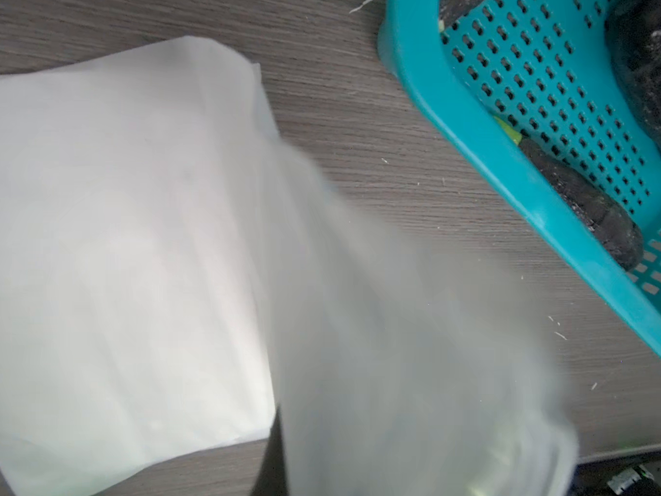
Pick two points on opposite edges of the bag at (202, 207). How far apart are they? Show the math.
Real size ~ 25.7 cm
Edges: (202, 38), (202, 450)
Size in pixels = 450 - 38 = 412 px
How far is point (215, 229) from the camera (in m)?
0.189
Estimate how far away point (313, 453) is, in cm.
6.7
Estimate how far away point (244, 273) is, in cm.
20.1
